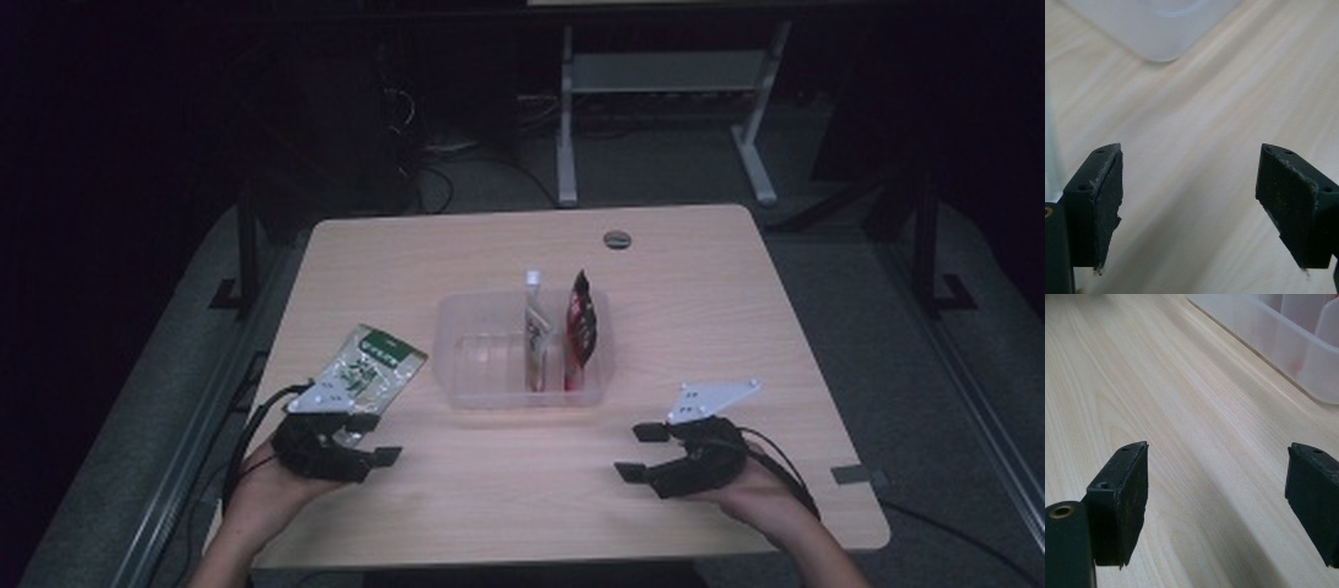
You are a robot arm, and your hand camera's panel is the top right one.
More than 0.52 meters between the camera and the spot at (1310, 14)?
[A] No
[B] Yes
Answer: [A] No
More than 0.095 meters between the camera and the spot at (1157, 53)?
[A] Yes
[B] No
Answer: [A] Yes
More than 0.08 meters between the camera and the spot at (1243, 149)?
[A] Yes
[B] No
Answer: [A] Yes
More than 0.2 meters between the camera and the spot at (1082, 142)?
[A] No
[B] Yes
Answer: [A] No
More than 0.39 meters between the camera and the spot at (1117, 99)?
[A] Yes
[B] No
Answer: [B] No
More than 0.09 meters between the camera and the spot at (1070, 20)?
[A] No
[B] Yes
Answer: [B] Yes
